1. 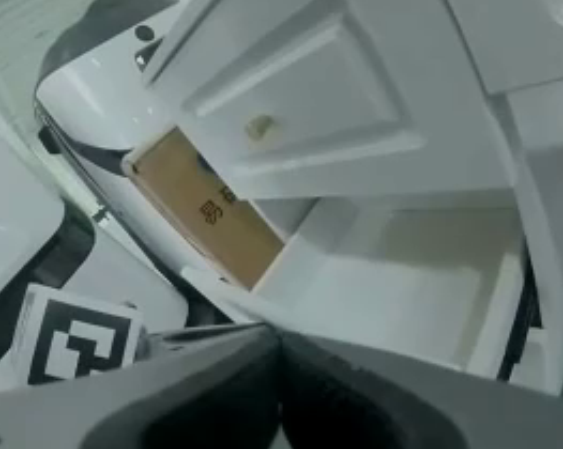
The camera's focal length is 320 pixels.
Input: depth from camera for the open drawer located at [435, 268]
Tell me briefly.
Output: Around 41.1 cm.
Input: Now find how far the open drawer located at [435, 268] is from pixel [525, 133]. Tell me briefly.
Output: The distance is about 26.6 cm.
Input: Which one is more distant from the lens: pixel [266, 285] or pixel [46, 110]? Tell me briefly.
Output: That's pixel [46, 110].
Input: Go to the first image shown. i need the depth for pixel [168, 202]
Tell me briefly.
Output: Roughly 54.4 cm.
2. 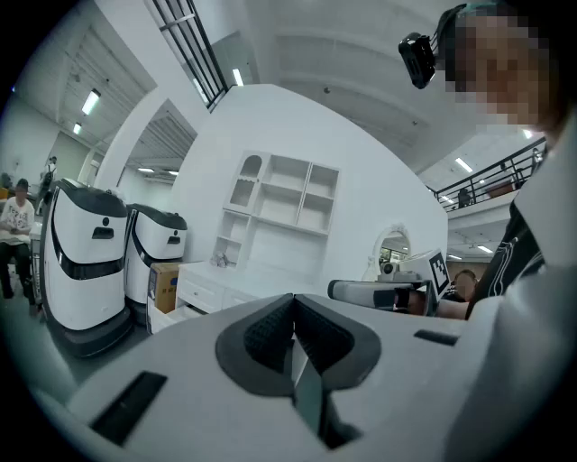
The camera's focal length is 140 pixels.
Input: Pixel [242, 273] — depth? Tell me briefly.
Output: The camera is 108.5 cm from pixel [242, 273].
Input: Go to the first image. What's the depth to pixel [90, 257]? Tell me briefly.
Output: Pixel [90, 257] sits about 72.7 cm away.
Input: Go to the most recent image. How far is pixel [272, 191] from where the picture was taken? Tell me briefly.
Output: About 135.2 cm from the camera.
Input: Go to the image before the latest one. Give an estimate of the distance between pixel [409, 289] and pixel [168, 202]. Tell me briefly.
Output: Straight line: 41.0 cm.
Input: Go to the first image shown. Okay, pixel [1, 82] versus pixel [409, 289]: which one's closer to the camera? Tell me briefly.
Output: It's pixel [409, 289].
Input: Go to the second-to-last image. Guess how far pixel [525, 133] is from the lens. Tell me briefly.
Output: Its depth is about 17.6 cm.
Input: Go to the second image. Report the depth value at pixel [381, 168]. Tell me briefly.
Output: About 141.1 cm.
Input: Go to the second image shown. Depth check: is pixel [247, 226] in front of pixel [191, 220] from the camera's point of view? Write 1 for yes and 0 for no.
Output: 1
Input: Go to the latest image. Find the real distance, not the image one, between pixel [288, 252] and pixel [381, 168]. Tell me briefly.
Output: ~151.3 cm
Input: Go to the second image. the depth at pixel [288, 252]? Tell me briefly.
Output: Close to 133.6 cm.
